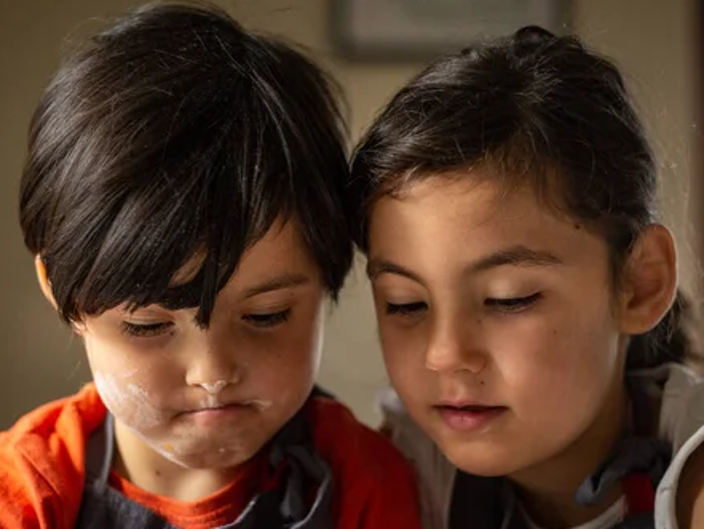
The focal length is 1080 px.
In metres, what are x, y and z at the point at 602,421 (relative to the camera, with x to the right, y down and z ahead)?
(0.24, 0.15, 1.03)

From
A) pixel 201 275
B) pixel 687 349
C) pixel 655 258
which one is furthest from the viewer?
pixel 687 349

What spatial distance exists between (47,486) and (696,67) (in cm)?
208

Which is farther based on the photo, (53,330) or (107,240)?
(53,330)

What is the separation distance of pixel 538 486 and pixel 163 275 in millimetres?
449

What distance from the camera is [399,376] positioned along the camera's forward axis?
0.94 metres

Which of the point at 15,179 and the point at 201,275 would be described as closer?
the point at 201,275

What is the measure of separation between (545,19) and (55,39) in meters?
1.10

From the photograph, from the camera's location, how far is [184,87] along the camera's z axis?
2.86ft

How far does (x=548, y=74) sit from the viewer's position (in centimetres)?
94

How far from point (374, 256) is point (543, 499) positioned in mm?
313

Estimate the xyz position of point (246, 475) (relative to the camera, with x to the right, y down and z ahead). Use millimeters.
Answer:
(-97, 193, 989)

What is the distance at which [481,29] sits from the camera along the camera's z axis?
2472 millimetres

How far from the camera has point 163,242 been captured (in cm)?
81

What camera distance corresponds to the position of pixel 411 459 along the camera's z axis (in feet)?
3.54

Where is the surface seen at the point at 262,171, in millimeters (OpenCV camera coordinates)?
(-70, -72, 846)

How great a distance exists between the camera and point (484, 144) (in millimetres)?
894

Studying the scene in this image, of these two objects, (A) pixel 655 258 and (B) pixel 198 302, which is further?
(A) pixel 655 258

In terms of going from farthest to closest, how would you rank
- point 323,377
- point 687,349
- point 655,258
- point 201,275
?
1. point 323,377
2. point 687,349
3. point 655,258
4. point 201,275

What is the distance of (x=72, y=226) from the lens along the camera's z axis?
0.84 meters

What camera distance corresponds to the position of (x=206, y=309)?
0.82m

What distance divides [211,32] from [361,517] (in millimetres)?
446
